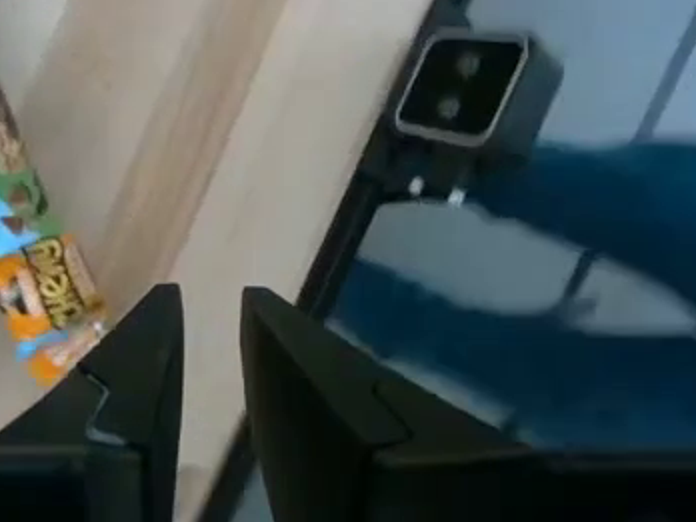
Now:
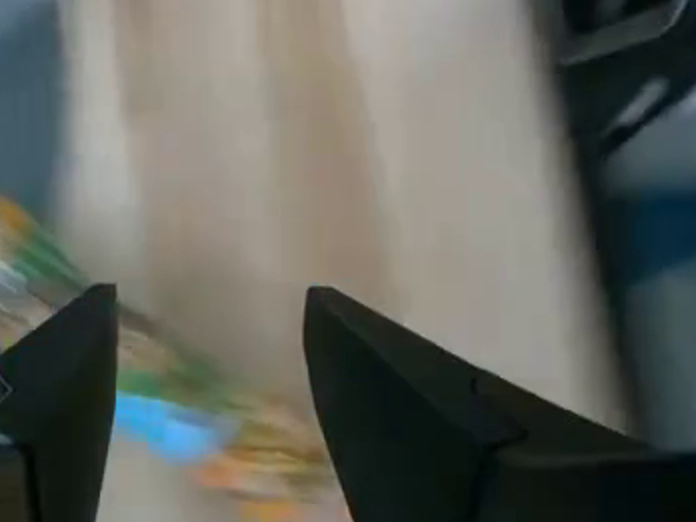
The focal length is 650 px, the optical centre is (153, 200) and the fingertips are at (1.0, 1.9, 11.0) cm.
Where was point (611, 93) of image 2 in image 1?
[402, 167]
